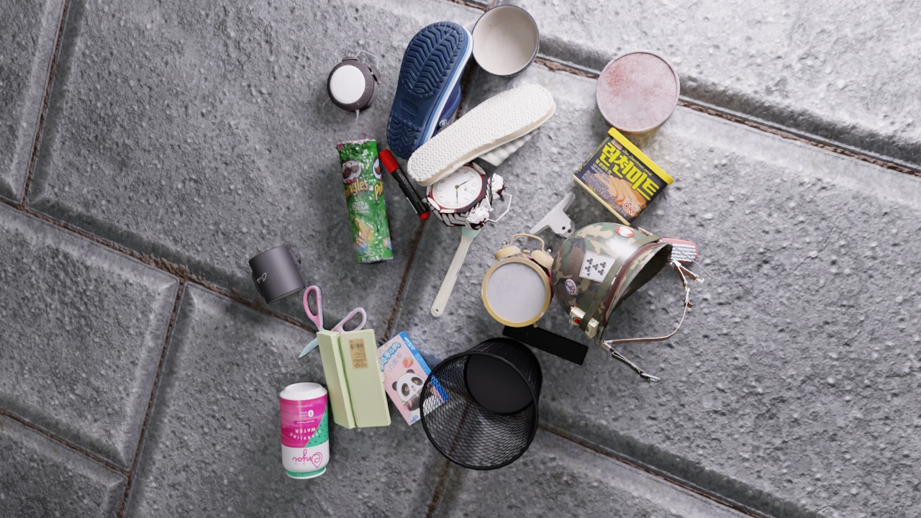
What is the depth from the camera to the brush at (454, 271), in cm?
119.8
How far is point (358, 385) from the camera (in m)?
1.206
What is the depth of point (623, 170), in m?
1.047
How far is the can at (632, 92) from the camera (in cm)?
107.7
